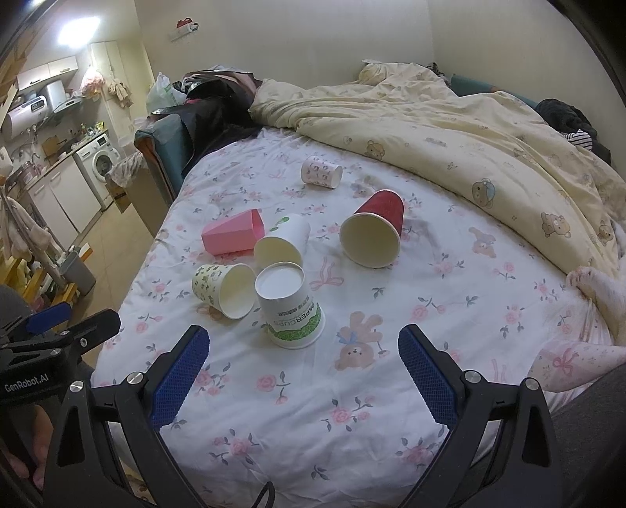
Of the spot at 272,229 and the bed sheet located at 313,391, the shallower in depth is the bed sheet located at 313,391.
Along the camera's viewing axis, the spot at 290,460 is 6.5 inches out.
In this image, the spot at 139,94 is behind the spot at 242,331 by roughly 69.4 inches.
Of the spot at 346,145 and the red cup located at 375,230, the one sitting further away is the spot at 346,145.
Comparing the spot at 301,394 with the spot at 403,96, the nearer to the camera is the spot at 301,394.
